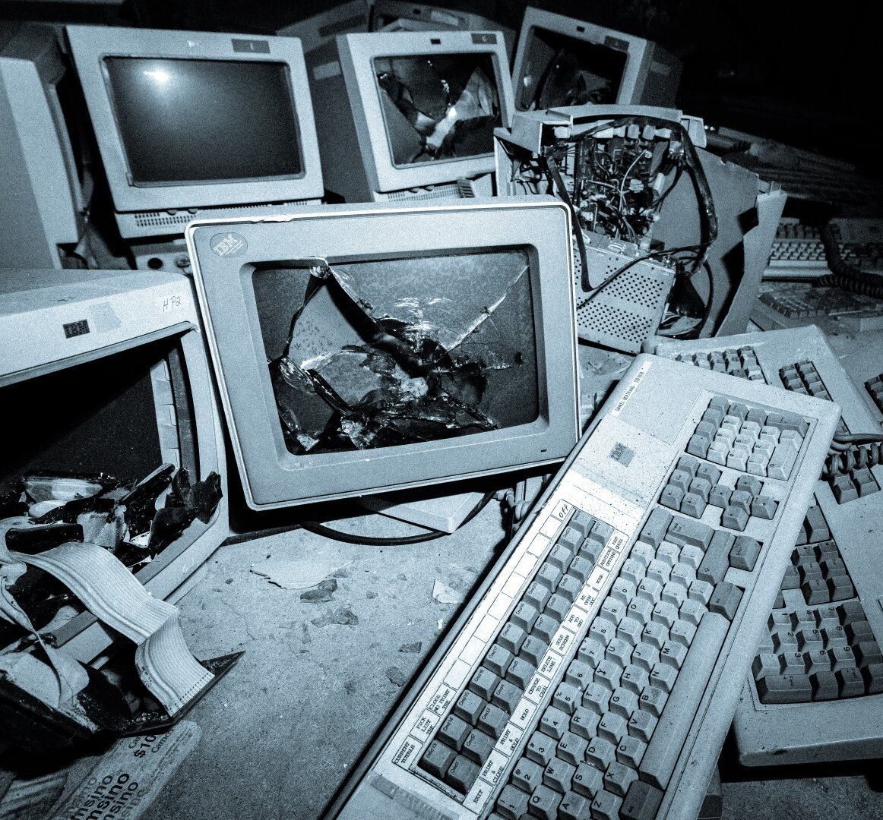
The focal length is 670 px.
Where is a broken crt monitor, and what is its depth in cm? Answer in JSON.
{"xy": [391, 345], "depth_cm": 62.4}
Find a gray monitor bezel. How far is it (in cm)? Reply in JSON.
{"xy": [364, 242], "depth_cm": 53.4}
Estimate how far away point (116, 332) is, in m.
0.478
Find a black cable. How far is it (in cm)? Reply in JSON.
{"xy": [388, 542], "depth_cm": 68.0}
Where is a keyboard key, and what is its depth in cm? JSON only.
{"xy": [683, 701], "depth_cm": 47.8}
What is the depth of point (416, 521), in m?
0.697
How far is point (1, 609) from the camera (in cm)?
46.2
